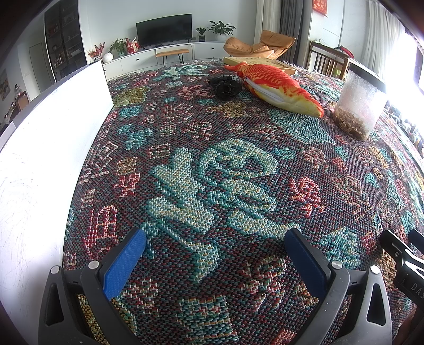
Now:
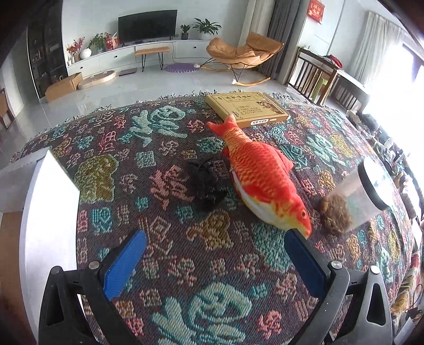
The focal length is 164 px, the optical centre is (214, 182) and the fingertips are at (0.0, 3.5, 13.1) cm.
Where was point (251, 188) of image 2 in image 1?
[260, 80]
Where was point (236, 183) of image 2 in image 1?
[249, 83]
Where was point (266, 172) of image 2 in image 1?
[271, 72]
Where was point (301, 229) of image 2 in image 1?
[312, 106]
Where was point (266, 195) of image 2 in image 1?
[274, 84]
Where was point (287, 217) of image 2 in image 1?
[296, 97]
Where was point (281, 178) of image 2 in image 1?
[284, 75]
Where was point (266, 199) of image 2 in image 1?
[274, 86]
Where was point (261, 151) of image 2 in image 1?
[266, 66]
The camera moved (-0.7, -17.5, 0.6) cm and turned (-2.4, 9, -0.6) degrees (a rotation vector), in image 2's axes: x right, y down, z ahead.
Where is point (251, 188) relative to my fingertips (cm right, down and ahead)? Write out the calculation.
In image 1: (260, 80)
Lens distortion: too large to triangulate
Depth by eye ≈ 20.9 cm
Right of the camera = (x - centre x) * depth / focal length = (251 - 214) * 20.9 / 164 = 4.7 cm
Down from the camera = (y - centre y) * depth / focal length = (188 - 182) * 20.9 / 164 = 0.8 cm
Offset = (right, down, depth) - fingertips = (4.7, 0.8, 20.9) - (0.0, 3.5, 13.1) = (4.7, -2.7, 7.8) cm
Between the fingers? no
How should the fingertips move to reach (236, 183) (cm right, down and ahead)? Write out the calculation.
In image 1: (249, 83)
Lens distortion: too large to triangulate
Depth by eye ≈ 22.3 cm
Right of the camera = (x - centre x) * depth / focal length = (236 - 214) * 22.3 / 164 = 3.0 cm
Down from the camera = (y - centre y) * depth / focal length = (183 - 182) * 22.3 / 164 = 0.1 cm
Offset = (right, down, depth) - fingertips = (3.0, 0.1, 22.3) - (0.0, 3.5, 13.1) = (3.0, -3.4, 9.2) cm
Between the fingers? no
